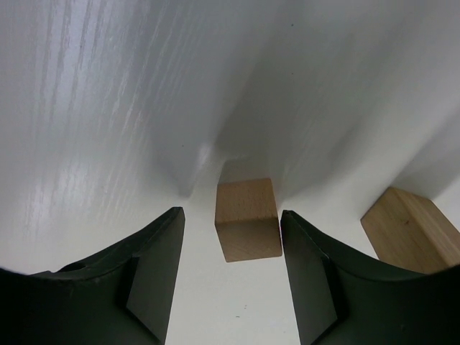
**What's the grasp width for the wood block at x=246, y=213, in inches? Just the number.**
1.1

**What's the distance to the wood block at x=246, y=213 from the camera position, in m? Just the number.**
0.130

